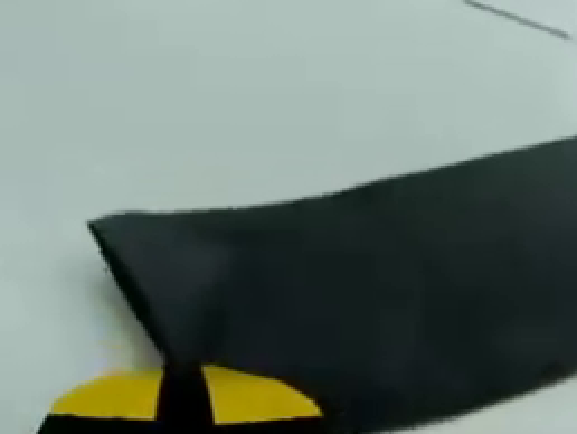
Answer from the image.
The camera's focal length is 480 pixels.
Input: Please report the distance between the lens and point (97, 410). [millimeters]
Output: 85 millimeters.
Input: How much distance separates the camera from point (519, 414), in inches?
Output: 5.8 inches.
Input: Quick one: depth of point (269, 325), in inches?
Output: 5.6 inches.
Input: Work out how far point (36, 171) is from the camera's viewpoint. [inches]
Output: 7.0 inches.
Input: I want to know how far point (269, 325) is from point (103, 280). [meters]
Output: 0.059 meters.
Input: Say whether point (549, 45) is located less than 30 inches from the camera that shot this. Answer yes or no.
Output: Yes.
